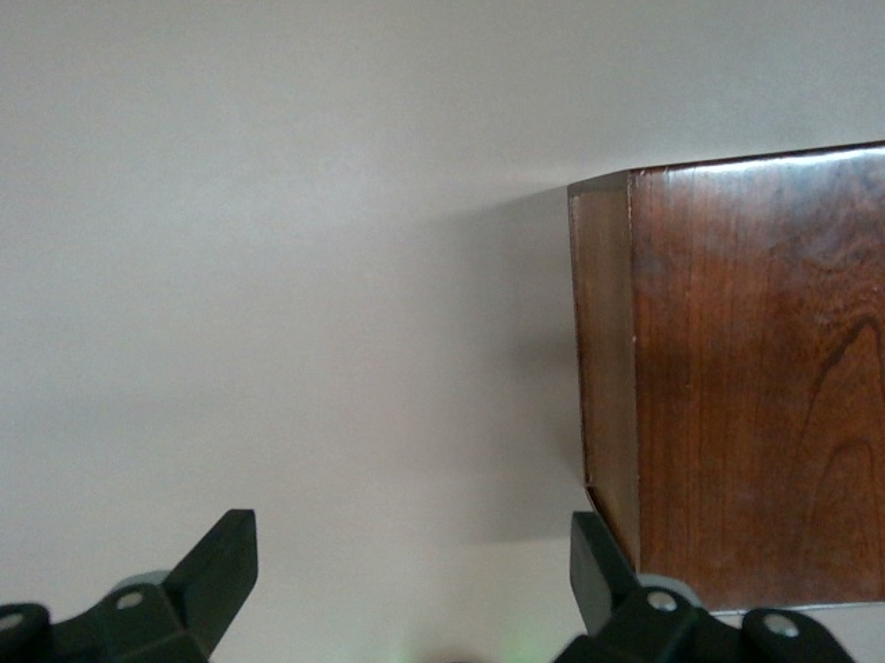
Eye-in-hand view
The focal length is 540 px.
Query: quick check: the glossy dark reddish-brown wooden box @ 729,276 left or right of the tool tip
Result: right
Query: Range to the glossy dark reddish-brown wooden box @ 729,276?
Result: 36.0 cm
